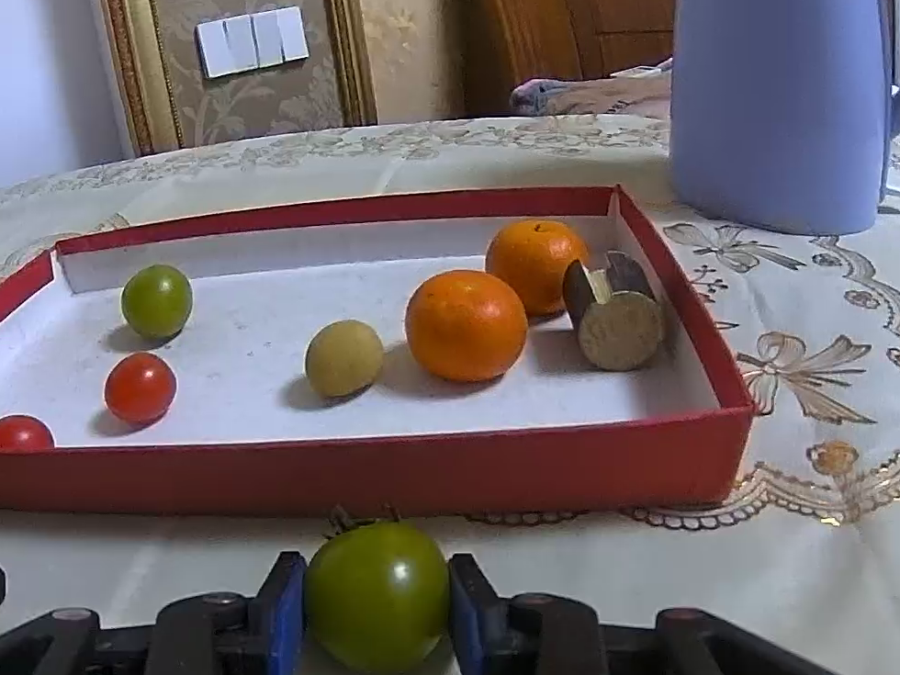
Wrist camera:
Suppose you stand behind the camera facing the same way. Which shoulder, right or left, is the blue jug closer to?
a) right
b) left
a
If you kept only the pixel columns with index below width / 2, would the blue jug still be visible?
a) yes
b) no
b
Suppose the gripper picks items starting from the bottom of the frame and working up. Which of the blue jug or the pale round longan does it pick first?
a) the blue jug
b) the pale round longan
b
